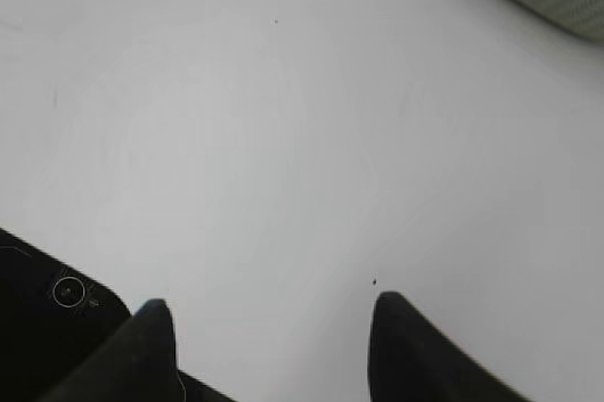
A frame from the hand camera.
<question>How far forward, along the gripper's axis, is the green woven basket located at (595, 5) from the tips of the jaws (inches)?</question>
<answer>Still 10.6 inches.</answer>
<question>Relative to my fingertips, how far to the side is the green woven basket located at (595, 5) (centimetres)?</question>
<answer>That's 20.4 centimetres right.</answer>
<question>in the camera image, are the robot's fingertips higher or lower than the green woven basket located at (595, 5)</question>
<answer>In the camera image, the robot's fingertips appear lower than the green woven basket located at (595, 5).</answer>
